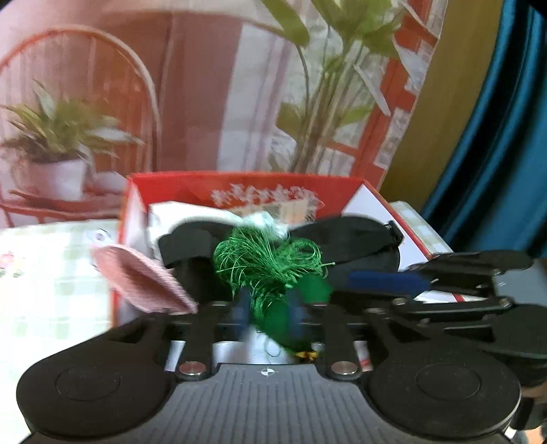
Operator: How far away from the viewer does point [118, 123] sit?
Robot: Roughly 349 mm.
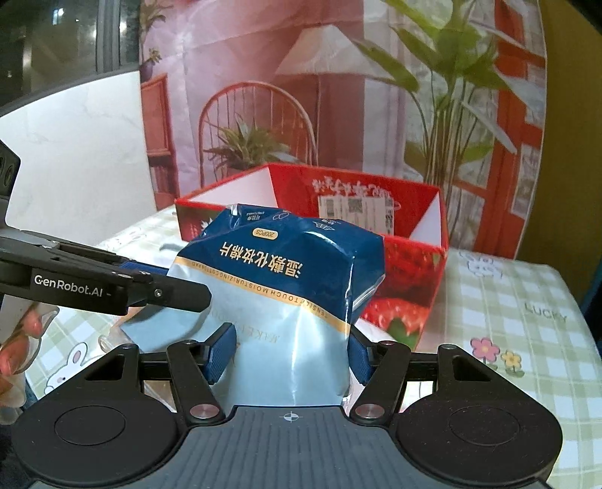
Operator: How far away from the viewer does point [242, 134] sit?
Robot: Roughly 703 mm.
